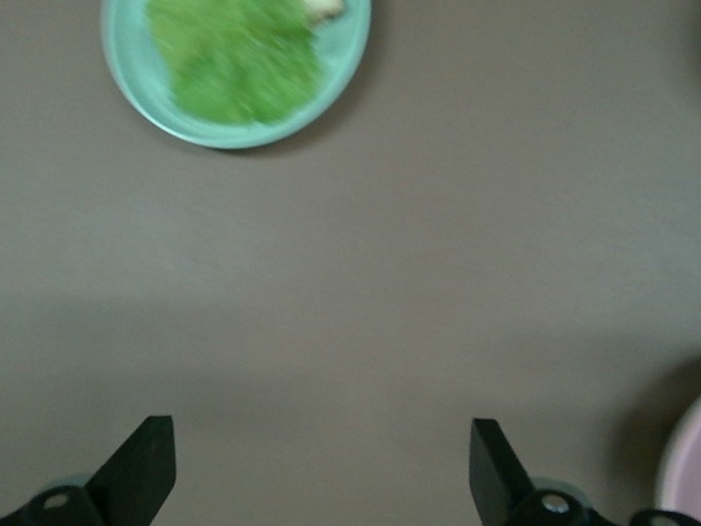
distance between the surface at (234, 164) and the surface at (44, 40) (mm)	195
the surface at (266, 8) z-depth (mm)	348
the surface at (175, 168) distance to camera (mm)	391
